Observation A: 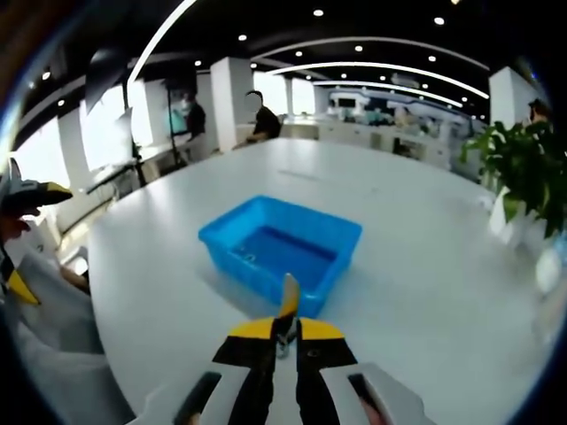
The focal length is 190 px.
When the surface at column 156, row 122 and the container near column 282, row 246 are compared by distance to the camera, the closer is the container near column 282, row 246.
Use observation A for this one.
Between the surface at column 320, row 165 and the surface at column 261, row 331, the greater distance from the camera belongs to the surface at column 320, row 165.
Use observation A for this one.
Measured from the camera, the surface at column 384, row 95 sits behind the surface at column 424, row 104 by 63.7 cm.
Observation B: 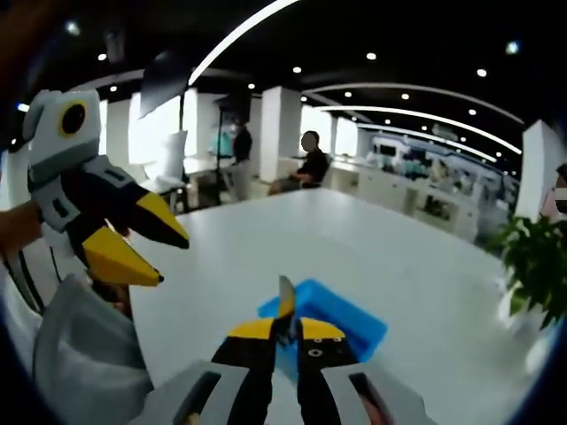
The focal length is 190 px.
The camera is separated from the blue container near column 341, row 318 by 29.2 cm.
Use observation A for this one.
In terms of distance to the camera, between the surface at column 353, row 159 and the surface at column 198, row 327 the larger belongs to the surface at column 353, row 159.
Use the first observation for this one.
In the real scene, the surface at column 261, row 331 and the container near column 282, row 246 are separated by 18.9 cm, point to point.
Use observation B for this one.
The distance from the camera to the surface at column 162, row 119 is 273.6 cm.
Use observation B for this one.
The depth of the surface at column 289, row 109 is 349.7 cm.
